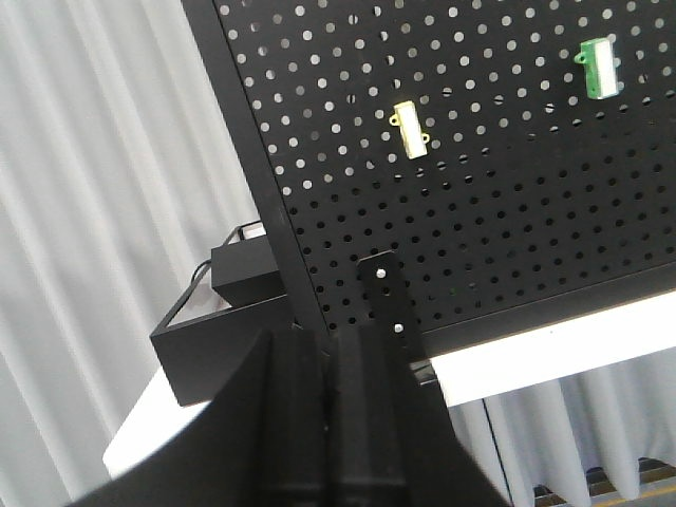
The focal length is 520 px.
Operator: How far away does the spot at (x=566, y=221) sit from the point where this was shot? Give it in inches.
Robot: 14.9
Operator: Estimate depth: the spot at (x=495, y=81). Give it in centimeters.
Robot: 35.5
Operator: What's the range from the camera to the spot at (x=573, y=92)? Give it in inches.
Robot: 14.0
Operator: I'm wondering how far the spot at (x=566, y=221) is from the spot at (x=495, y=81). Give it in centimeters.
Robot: 11.3
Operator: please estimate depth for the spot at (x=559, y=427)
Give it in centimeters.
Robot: 117.4
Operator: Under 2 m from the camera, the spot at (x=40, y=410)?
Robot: yes
